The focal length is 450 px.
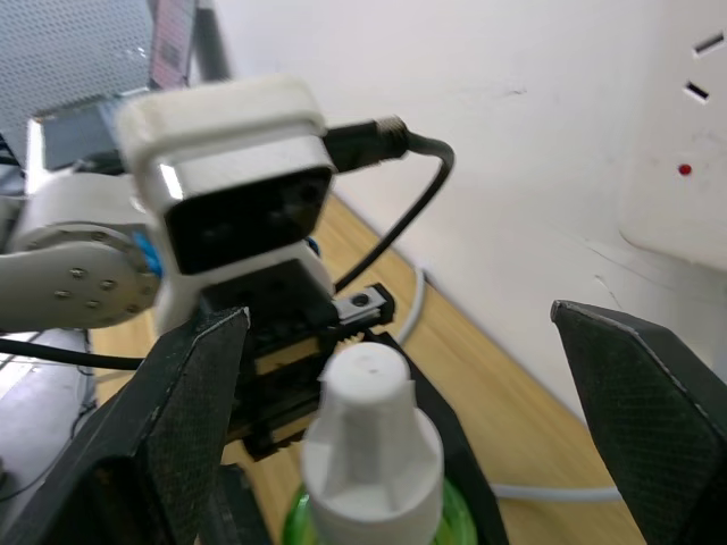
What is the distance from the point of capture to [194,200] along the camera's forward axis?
0.324ft

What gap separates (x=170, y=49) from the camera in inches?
32.96

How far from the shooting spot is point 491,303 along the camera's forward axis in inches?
13.86

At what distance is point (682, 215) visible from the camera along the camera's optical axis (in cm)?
15.7

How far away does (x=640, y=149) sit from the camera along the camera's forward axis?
6.26 inches

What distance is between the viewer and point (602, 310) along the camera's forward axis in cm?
9.2

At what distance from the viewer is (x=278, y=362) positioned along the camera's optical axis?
142mm

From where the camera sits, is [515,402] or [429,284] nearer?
[515,402]

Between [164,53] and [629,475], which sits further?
[164,53]

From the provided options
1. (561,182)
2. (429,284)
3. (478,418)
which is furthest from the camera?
(429,284)

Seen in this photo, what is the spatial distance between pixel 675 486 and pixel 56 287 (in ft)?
0.704

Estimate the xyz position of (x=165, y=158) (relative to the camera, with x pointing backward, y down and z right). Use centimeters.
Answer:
(-9.8, -2.6, -4.4)

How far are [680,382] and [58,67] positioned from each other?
1.329 meters

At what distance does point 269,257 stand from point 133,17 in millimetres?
1196

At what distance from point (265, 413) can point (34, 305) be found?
0.379ft

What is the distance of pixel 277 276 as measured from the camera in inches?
5.68

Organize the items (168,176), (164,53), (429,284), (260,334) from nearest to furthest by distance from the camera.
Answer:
(168,176), (260,334), (429,284), (164,53)

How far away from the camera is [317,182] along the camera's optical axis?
111 mm

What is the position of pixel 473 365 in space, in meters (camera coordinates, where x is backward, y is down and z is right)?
(-0.350, 0.071, 0.086)

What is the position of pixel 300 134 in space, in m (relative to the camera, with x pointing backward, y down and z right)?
(-0.107, -0.034, -0.015)

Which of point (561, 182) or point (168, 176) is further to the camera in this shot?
point (561, 182)

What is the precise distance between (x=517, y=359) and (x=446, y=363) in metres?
0.055

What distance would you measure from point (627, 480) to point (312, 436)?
71 millimetres
